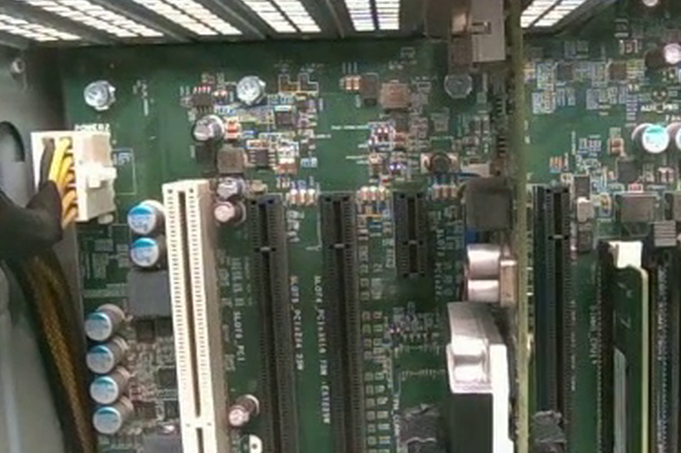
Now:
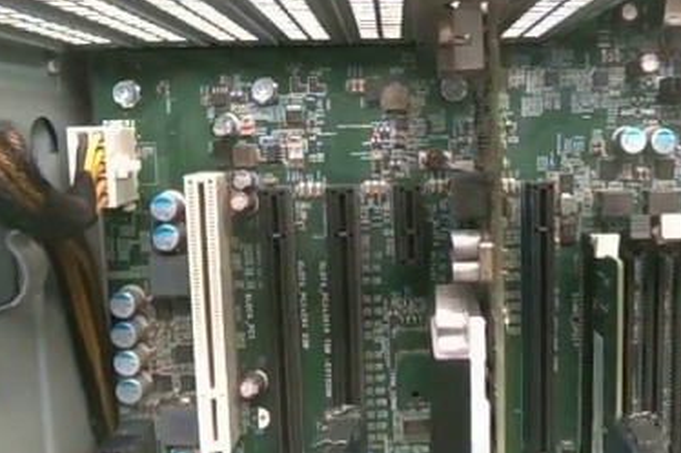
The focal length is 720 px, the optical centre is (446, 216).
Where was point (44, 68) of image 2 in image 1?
[6, 68]
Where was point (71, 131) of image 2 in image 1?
[36, 137]
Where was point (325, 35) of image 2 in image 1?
[315, 26]
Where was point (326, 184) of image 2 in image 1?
[320, 191]
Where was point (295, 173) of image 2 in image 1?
[286, 180]
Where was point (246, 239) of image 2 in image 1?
[233, 252]
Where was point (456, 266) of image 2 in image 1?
[471, 284]
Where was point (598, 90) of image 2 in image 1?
[615, 83]
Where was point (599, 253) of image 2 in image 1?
[621, 263]
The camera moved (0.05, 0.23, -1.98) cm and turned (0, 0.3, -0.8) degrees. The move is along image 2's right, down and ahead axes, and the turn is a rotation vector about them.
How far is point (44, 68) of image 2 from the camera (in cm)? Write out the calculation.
In image 1: (6, 68)
Lens distortion: small
Corrected for the turn = (6, 68) rotated by (0, -0.3, 0.8) degrees = (3, 61)
Shift in x = 3 - 44 = -41 px
Pixels from centre = 3 - 446 = -443 px
Depth = (focal length * move right - pixels from centre * move ahead) / shift = (720 * 0.05 - (-443) * (-1.98)) / (-41) = (36 - 877.14) / (-41) = -841.14 / (-41) = 20.5 cm
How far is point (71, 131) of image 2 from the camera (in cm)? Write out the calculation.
In image 1: (36, 137)
Lens distortion: small
Corrected for the turn = (36, 137) rotated by (0, -0.3, 0.8) degrees = (32, 131)
Shift in x = 32 - 71 = -39 px
Pixels from centre = 32 - 446 = -414 px
Depth = (focal length * move right - pixels from centre * move ahead) / shift = (720 * 0.05 - (-414) * (-1.98)) / (-39) = (36 - 819.72) / (-39) = -783.72 / (-39) = 20.1 cm
